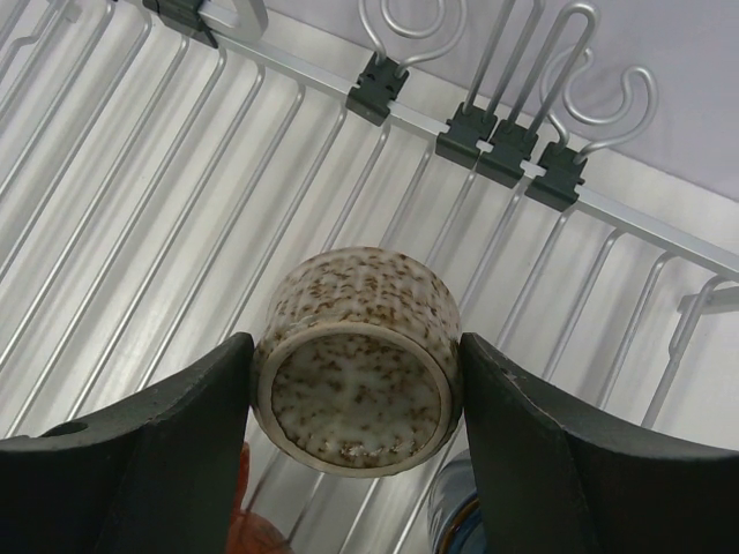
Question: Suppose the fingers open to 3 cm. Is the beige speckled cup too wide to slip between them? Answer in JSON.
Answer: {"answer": true}

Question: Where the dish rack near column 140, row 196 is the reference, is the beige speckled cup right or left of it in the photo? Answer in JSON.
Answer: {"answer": "right"}

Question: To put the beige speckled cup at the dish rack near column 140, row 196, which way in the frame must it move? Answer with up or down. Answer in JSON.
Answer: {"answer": "up"}

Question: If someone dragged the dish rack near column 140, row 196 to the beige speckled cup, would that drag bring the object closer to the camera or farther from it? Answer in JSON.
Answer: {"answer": "closer"}

